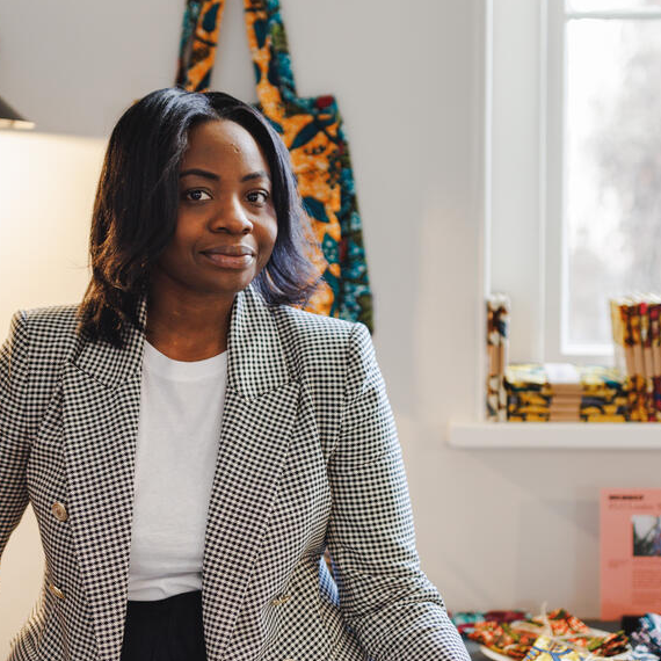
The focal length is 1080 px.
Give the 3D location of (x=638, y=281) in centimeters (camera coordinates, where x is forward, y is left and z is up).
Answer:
(242, -69, 11)

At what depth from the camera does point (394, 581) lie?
1369 mm

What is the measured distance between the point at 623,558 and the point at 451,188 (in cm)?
80

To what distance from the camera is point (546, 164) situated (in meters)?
2.37

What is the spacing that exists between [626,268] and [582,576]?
0.70 meters

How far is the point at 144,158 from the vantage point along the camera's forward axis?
1.34 meters

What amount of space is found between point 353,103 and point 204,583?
112 centimetres

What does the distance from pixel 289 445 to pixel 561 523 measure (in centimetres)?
101

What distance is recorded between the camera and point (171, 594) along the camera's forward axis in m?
1.35

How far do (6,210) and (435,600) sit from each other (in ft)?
4.15

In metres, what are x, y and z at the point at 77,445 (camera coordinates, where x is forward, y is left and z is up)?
(1.35, 0.31, -0.14)

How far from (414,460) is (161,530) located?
3.00ft

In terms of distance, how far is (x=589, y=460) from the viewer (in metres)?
2.19

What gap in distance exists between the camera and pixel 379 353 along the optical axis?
2153mm

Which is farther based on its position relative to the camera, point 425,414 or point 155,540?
point 425,414

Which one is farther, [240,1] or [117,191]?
[240,1]

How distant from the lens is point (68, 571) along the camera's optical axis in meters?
1.33

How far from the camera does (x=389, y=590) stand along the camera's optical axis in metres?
1.37

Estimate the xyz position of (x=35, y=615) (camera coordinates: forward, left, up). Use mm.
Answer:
(1446, 395, -381)

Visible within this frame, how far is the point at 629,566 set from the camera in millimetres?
2099

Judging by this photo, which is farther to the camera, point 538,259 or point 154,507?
point 538,259
